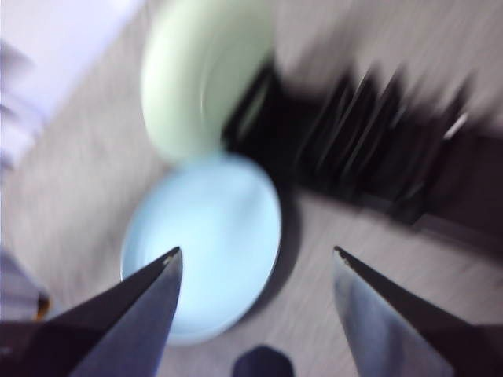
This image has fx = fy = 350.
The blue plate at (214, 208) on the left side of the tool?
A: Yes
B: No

A

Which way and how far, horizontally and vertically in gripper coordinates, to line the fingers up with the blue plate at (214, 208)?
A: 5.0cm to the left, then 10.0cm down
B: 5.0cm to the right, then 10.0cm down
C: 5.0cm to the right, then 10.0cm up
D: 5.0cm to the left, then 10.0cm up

A

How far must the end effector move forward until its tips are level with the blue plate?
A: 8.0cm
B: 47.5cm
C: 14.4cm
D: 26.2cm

D

